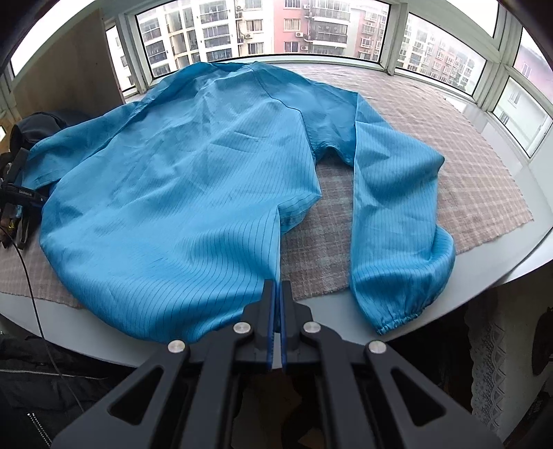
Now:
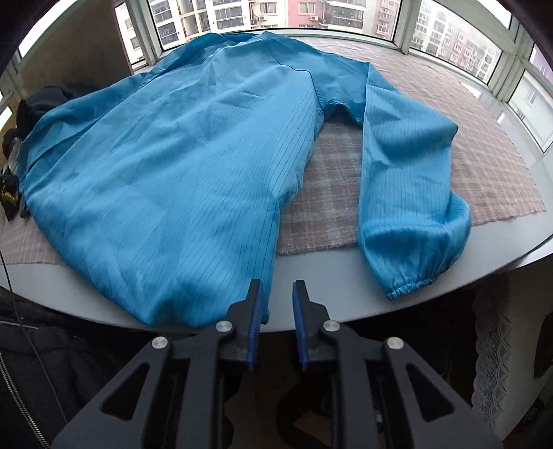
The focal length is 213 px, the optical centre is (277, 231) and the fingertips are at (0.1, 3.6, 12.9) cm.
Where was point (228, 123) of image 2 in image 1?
[225, 167]
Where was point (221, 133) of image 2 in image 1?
[218, 178]
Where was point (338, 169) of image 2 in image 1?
[330, 215]
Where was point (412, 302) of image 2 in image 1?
[400, 334]
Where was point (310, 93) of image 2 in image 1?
[302, 135]
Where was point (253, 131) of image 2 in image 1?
[249, 176]
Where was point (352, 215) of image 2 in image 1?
[344, 261]
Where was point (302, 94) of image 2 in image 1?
[294, 136]
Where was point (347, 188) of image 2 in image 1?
[339, 234]
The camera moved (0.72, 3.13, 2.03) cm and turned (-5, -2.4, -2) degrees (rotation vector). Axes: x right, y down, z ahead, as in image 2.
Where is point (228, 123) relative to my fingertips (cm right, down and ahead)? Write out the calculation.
Match in image 1: (225, 167)
Lens distortion: too large to triangulate
Depth ≈ 24.1 cm
Right of the camera ≈ -6.2 cm
Down from the camera ≈ -13.7 cm
From the fingertips = (right, down, depth) − fingertips = (-6.2, -13.7, 24.1) − (0.1, 3.6, 12.9) = (-6.3, -17.3, 11.2) cm
Between the fingers? no
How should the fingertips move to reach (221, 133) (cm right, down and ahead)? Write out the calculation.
Match in image 1: (218, 178)
Lens distortion: too large to triangulate
Depth ≈ 23.6 cm
Right of the camera ≈ -6.9 cm
Down from the camera ≈ -12.1 cm
From the fingertips = (right, down, depth) − fingertips = (-6.9, -12.1, 23.6) − (0.1, 3.6, 12.9) = (-7.0, -15.7, 10.7) cm
Between the fingers? no
